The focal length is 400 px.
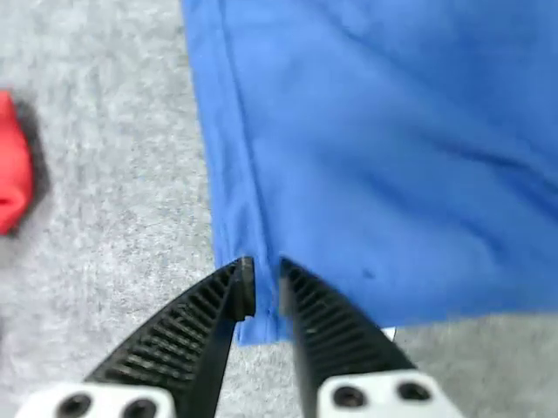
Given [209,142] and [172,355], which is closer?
[172,355]

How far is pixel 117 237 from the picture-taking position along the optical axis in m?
0.196

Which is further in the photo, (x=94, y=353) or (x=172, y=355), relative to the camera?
(x=94, y=353)

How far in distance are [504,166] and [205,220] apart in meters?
0.141

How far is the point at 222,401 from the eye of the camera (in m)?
0.205

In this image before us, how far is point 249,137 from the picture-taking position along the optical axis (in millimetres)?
184

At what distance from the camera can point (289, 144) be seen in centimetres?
18.4

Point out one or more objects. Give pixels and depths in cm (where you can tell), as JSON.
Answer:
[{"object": "red shirt", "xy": [11, 166]}, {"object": "blue shirt", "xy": [392, 158], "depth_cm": 18.3}]

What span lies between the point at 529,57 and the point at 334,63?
8.6 cm

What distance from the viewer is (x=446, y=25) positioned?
17.7cm

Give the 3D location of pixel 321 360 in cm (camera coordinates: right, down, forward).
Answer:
(1.1, 3.3, 8.4)

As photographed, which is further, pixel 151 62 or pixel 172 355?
pixel 151 62

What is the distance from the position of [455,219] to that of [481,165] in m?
0.027

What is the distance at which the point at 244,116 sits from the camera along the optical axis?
0.184 m

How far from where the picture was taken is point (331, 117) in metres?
0.182

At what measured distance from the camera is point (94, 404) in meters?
0.071

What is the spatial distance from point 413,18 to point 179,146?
121mm

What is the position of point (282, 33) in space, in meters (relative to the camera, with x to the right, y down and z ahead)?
(0.006, -0.077, 0.180)
